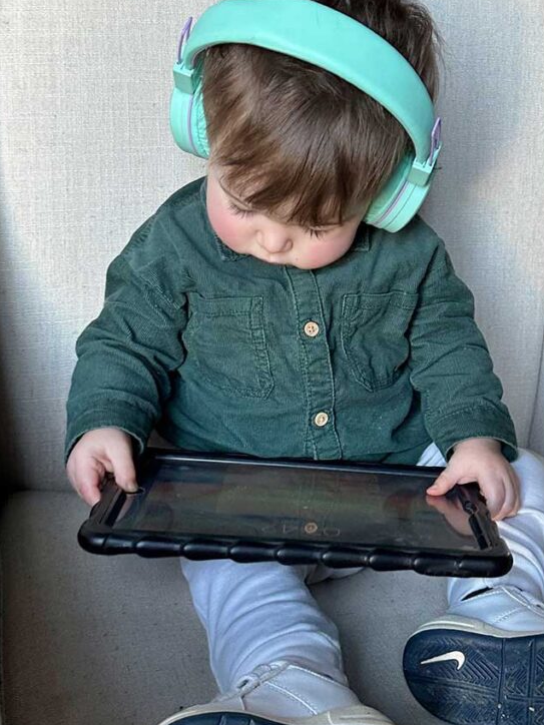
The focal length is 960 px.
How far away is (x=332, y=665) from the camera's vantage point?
0.66 meters

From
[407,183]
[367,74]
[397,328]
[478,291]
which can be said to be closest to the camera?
[367,74]

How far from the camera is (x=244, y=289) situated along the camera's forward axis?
2.62 ft

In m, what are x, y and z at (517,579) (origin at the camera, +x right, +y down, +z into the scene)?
(0.19, 0.17, 0.74)

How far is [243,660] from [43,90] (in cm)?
51

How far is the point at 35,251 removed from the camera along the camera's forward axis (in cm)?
86

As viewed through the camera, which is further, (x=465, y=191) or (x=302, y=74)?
(x=465, y=191)

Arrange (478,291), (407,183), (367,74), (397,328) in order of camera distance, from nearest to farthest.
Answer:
(367,74) → (407,183) → (397,328) → (478,291)

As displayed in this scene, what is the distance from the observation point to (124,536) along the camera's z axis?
597 mm

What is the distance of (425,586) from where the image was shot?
786mm

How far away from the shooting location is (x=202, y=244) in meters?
0.80

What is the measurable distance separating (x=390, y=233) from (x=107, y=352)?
10.3 inches

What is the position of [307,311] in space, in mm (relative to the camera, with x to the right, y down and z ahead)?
(29, -42, 800)

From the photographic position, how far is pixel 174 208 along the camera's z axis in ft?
2.66

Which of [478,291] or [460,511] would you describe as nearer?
[460,511]

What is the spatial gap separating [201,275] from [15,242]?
19 cm

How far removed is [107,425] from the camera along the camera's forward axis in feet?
2.46

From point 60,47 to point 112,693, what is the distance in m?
0.54

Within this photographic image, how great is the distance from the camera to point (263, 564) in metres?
0.74

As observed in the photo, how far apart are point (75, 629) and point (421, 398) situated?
0.36 meters

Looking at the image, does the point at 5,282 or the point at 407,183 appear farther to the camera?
the point at 5,282

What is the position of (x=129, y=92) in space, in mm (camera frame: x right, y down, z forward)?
(-128, -243, 856)

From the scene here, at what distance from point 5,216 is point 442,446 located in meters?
0.43
